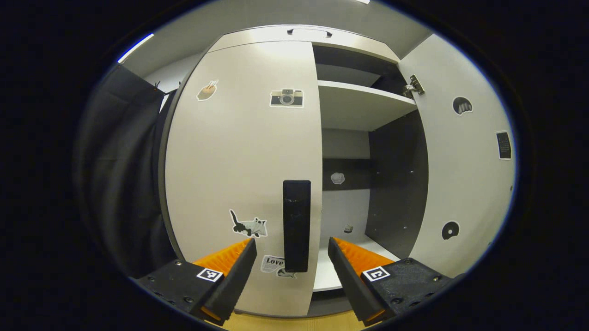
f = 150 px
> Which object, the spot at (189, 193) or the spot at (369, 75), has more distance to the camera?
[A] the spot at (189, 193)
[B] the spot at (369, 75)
B
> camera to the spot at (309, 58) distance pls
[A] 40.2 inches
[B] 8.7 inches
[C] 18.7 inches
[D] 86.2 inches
B
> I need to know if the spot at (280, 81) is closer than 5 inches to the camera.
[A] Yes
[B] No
B
